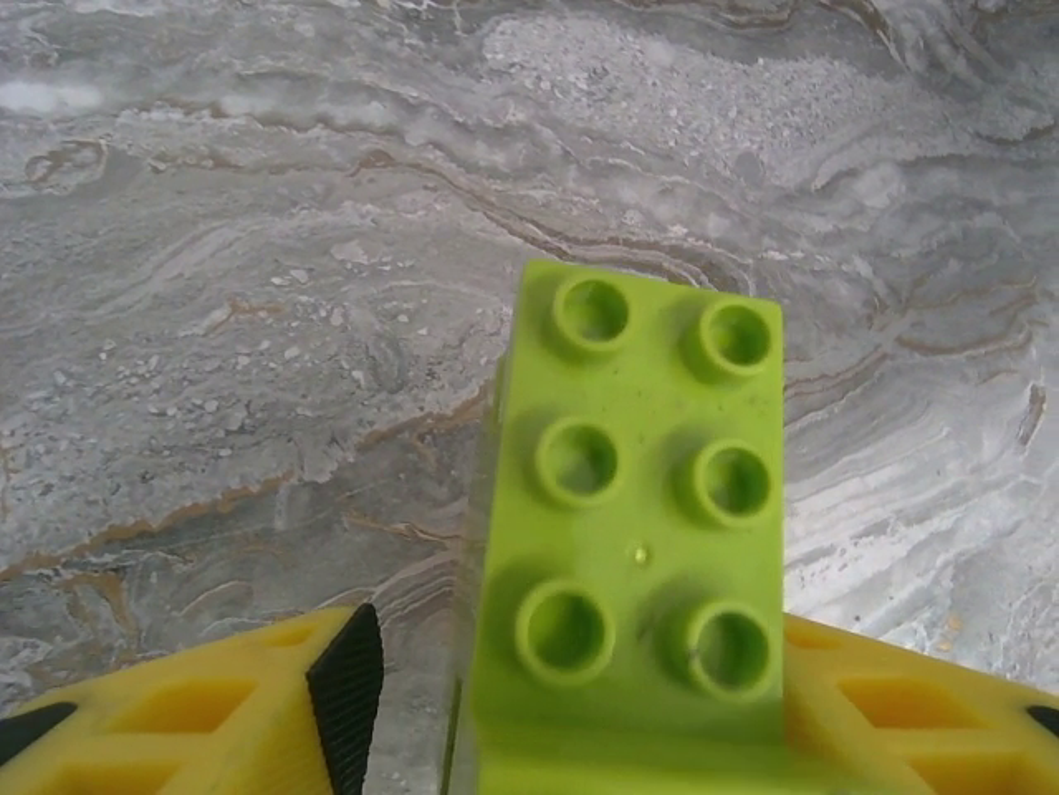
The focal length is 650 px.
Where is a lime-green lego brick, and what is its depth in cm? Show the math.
Position in the image: (631, 616)
Edges: (625, 275), (625, 731)
Size in the image = 731 − 275 = 456 px
Actual size ≈ 4.8 cm
Distance from the camera = focal length × actual size / size in the image = 650 × 4.8 / 456 = 6.8 cm
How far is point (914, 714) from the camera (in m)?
0.070
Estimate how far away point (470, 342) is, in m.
0.187
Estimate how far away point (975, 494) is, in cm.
19.6
